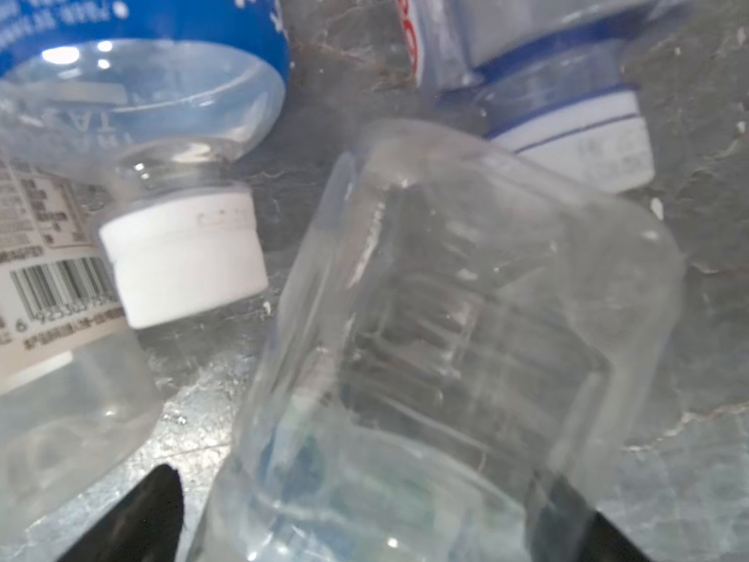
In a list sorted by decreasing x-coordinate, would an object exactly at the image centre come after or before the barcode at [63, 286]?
Before
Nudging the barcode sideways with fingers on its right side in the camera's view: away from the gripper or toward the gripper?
Away from the gripper
